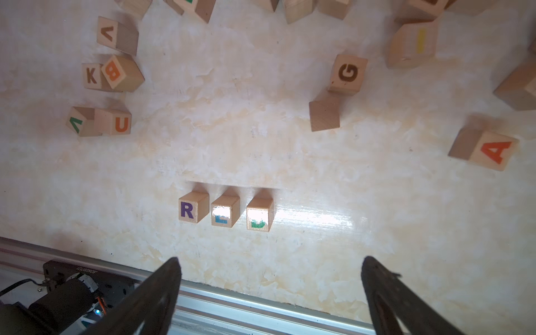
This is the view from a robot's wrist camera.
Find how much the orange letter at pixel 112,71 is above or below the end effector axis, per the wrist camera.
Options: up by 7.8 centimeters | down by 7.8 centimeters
up by 7.8 centimeters

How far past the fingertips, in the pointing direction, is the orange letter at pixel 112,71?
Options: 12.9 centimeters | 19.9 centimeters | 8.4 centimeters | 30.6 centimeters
19.9 centimeters

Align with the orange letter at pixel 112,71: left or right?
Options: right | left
left

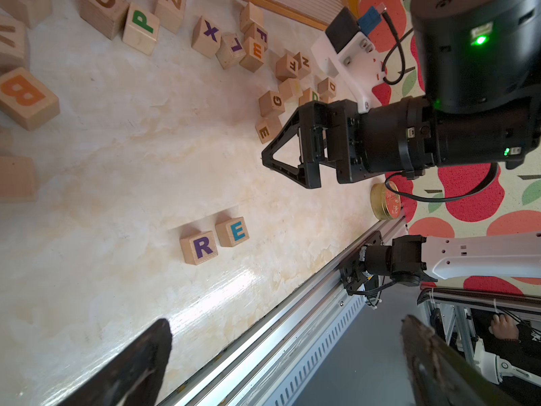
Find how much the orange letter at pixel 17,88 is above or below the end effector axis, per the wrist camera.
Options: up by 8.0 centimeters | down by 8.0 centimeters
up by 8.0 centimeters

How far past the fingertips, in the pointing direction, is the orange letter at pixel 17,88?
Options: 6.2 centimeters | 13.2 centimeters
13.2 centimeters

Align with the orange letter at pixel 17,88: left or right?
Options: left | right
left

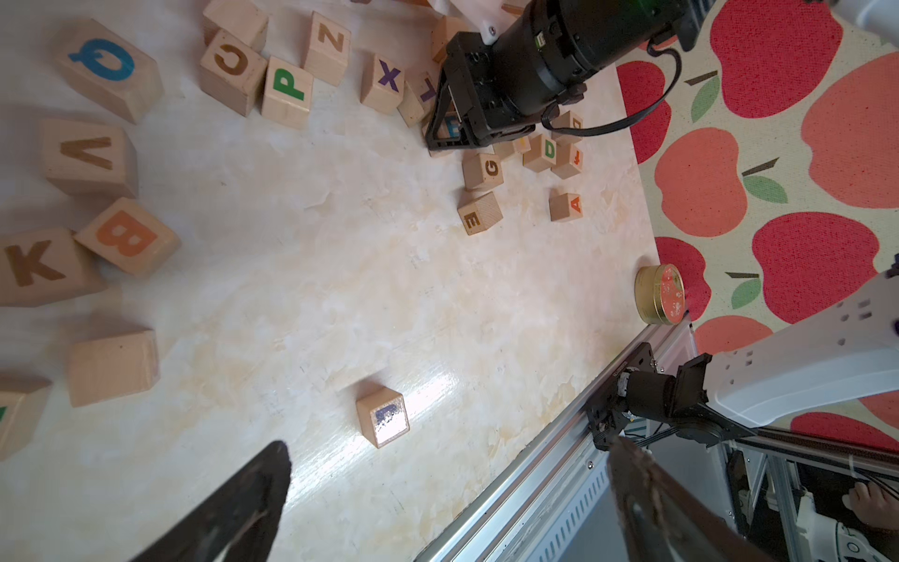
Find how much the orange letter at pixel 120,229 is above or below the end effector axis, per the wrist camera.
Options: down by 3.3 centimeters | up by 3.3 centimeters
up by 3.3 centimeters

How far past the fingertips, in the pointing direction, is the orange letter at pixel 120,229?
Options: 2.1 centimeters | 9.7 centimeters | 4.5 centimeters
9.7 centimeters

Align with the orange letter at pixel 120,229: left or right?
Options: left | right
left

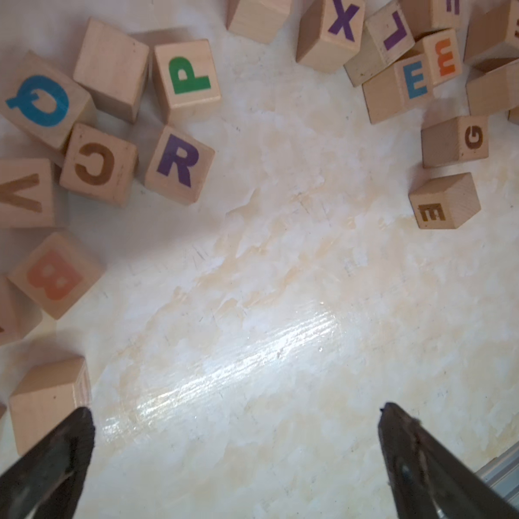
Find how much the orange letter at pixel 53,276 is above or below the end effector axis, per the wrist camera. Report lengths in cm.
Up by 1.7 centimeters.

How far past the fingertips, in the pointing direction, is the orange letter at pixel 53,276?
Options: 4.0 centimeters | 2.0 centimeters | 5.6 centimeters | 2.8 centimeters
5.6 centimeters

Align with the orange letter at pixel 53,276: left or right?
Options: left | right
left

